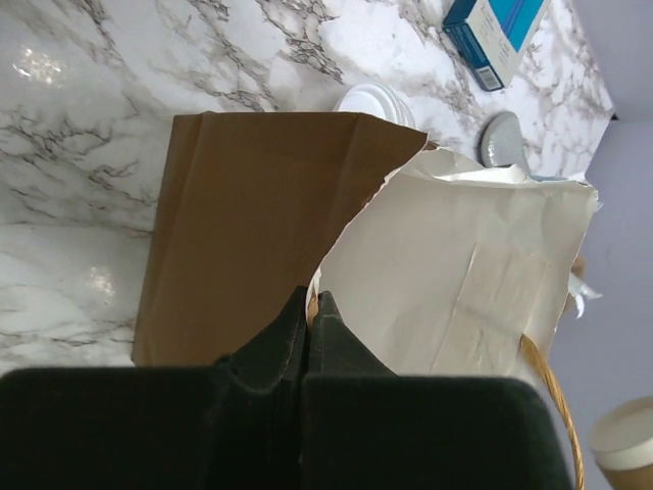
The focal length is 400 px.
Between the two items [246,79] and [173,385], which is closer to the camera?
[173,385]

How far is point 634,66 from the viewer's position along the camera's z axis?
64.8 centimetres

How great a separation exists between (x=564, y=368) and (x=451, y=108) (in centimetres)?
51.2

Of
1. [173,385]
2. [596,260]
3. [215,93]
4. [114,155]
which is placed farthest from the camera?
[596,260]

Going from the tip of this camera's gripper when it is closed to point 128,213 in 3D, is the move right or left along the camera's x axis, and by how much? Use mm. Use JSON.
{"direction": "left", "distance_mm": 152}

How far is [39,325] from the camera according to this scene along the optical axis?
0.974ft

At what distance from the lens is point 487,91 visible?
1.677 feet

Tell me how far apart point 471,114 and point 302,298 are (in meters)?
0.471

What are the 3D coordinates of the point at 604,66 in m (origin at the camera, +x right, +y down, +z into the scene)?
(0.469, -0.312, 0.673)

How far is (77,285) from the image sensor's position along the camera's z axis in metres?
0.304

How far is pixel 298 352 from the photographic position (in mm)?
90

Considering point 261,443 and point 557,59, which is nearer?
point 261,443

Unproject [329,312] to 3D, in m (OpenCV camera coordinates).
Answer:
(0.000, 0.019, 0.118)

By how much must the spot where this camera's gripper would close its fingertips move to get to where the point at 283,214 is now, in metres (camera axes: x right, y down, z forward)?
(-0.014, -0.034, 0.024)

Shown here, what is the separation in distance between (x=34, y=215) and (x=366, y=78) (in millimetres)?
317

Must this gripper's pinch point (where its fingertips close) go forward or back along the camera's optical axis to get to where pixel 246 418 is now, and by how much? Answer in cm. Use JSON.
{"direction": "back", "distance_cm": 10.4}

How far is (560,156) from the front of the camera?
0.677 metres

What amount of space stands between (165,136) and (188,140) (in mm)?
41

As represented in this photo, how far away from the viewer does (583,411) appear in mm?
660

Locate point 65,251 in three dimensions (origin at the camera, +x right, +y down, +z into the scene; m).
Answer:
(-0.196, 0.001, 0.294)

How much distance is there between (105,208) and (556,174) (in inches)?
27.16

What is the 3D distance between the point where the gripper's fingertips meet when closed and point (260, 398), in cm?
10.4

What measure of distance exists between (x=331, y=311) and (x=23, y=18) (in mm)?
283

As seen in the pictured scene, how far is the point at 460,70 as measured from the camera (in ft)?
1.587

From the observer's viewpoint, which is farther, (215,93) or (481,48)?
(481,48)

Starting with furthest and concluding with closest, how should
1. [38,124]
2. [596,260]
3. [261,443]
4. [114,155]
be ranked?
1. [596,260]
2. [114,155]
3. [38,124]
4. [261,443]

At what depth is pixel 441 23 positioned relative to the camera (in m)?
0.447
